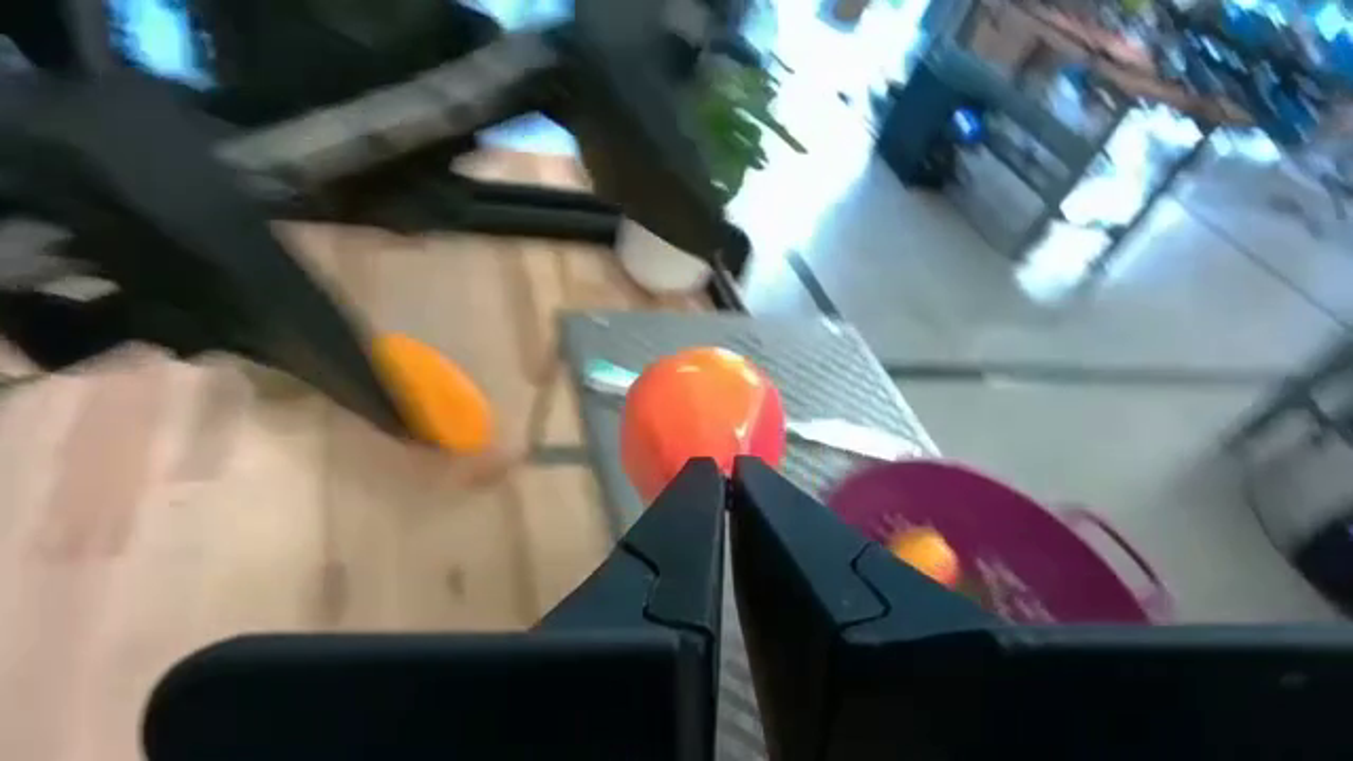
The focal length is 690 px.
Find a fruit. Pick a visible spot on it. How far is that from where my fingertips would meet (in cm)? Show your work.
Where the fingertips would meet: pixel (738, 494), depth ≈ 10.9 cm
Fruit: pixel (698, 419), depth ≈ 12.4 cm
Forward = object depth - fingertip depth = 12.4 - 10.9 = 1.5 cm
Right of the fingertips ≈ -0.6 cm
Down from the fingertips ≈ -1.1 cm
Straight-line distance = √(forward² + right² + down²) = √(1.5² + (-0.6)² + (-1.1)²) = 2.0 cm
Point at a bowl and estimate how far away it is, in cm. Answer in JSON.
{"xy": [992, 557], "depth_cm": 31.0}
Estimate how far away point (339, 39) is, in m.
0.145
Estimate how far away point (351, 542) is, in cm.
41.4
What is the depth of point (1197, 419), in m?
2.566
